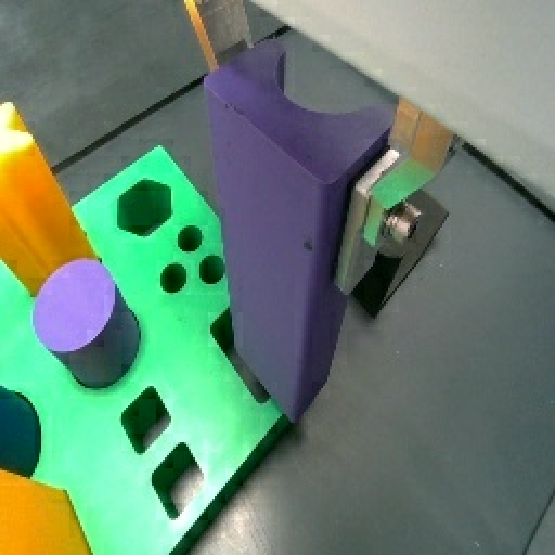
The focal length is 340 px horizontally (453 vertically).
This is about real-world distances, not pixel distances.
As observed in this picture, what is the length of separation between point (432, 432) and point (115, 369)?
250 millimetres

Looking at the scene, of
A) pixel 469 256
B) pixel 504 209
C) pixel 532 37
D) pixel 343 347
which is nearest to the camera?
pixel 532 37

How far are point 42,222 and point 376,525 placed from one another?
0.939 feet

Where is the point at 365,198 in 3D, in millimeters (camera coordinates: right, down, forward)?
(29, -19, 105)

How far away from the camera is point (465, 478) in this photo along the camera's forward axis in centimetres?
26.6

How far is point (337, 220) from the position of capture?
11.5 cm

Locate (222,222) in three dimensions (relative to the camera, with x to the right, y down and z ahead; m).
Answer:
(-0.023, -0.021, 0.162)

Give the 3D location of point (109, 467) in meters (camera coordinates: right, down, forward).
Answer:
(-0.105, 0.091, 0.219)

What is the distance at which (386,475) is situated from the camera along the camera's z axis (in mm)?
266

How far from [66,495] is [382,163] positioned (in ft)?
0.759

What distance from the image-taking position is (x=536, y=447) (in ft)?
0.910

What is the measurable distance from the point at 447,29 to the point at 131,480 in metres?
0.236

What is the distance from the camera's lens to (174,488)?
0.258 m

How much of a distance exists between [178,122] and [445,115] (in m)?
0.409

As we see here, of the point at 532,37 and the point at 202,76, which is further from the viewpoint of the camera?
the point at 202,76

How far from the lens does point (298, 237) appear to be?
0.121 meters

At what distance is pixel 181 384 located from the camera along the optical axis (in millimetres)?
241

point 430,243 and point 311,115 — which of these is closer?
point 311,115

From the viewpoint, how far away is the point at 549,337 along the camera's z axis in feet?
1.043

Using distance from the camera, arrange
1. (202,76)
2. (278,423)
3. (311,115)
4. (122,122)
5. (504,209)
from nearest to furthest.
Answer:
(311,115), (278,423), (504,209), (122,122), (202,76)

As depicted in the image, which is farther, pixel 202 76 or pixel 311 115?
pixel 202 76

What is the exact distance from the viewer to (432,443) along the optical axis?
0.277m

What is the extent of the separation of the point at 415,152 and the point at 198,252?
217 mm
